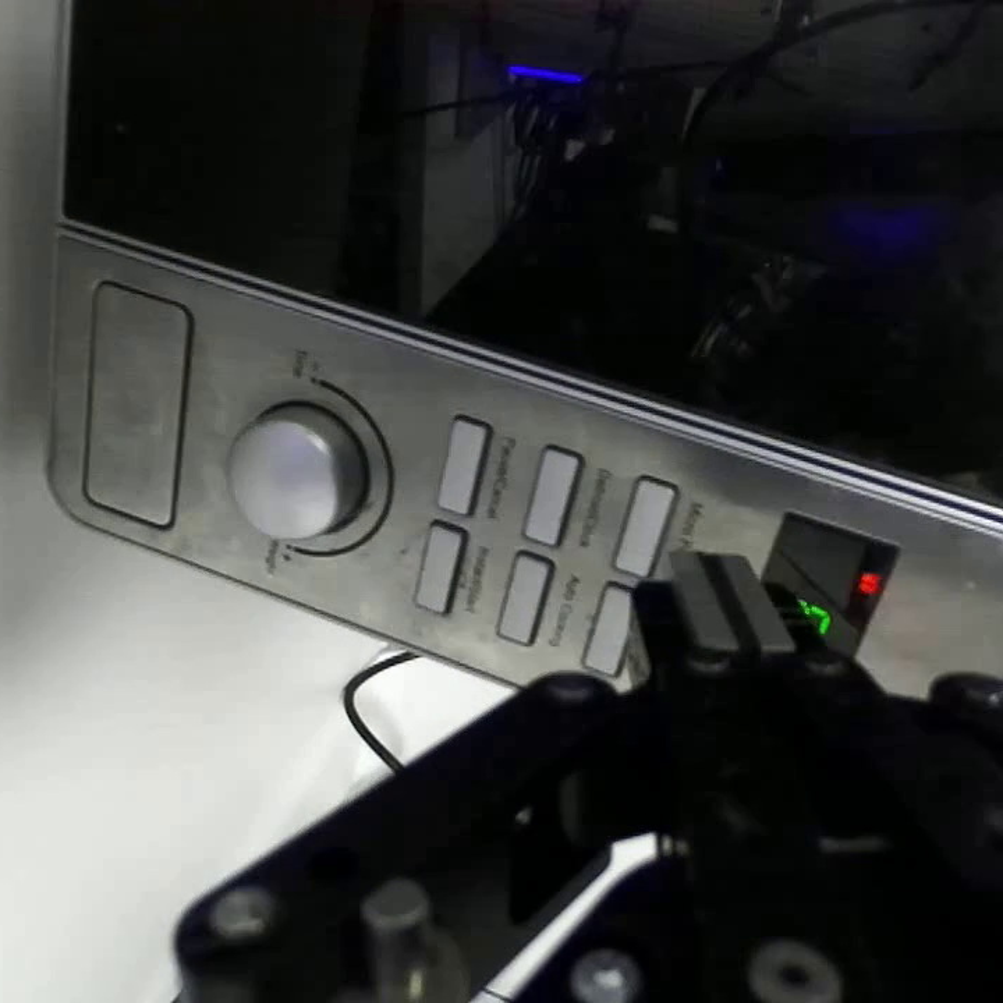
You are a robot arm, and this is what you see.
Between the claim that the round knob is further left than the small button @ (465, 450) and the claim that the small button @ (465, 450) is further left than the round knob, which is mistaken, the second claim or the first claim?
[A] the first claim
[B] the second claim

[B] the second claim

Looking at a see-through print of this image from the printed side, is the round knob to the left or right of the small button @ (465, 450)?
[A] left
[B] right

[A] left

